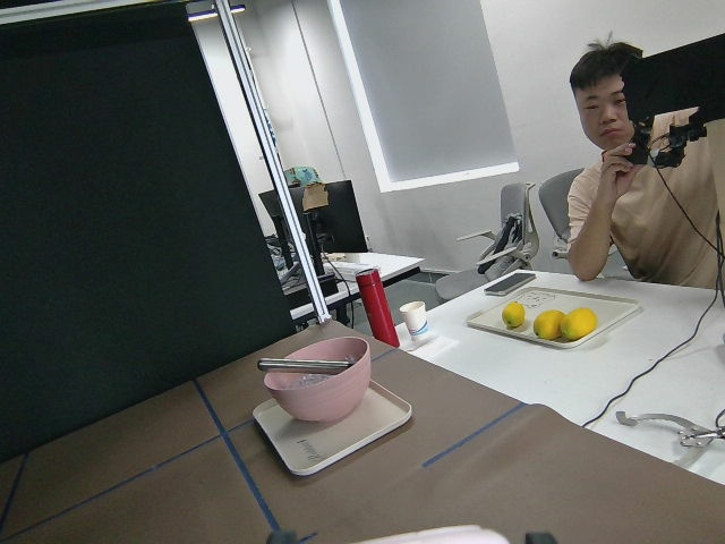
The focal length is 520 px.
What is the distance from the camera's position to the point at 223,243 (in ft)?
4.626

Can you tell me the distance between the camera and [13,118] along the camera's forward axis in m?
1.174

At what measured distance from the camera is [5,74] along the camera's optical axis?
1162 mm

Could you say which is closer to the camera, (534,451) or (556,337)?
(534,451)

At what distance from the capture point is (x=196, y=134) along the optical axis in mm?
1364

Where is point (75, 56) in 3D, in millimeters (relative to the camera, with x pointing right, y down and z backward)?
(-676, -502, -1222)

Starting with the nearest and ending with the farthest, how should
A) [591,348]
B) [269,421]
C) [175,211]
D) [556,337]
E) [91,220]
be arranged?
1. [269,421]
2. [591,348]
3. [556,337]
4. [91,220]
5. [175,211]

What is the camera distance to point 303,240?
4.708 ft

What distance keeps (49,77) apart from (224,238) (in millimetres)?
543

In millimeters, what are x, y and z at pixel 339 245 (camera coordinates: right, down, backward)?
(-110, -112, -2341)

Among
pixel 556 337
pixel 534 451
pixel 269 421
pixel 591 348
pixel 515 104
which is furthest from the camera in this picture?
pixel 515 104

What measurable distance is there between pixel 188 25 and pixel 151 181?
414 millimetres

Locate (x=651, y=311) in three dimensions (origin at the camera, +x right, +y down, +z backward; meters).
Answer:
(0.654, 0.093, -1.189)

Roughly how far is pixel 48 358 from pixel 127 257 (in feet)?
0.966

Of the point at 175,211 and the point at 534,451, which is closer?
the point at 534,451

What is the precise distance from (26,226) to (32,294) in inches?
6.19

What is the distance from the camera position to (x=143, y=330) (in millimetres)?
1322

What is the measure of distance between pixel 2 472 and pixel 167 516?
2.013 ft

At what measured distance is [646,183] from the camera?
132.5 centimetres

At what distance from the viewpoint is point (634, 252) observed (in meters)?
1.419

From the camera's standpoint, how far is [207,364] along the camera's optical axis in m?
1.396

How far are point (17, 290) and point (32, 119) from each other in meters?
0.393

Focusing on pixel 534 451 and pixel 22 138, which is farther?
pixel 22 138
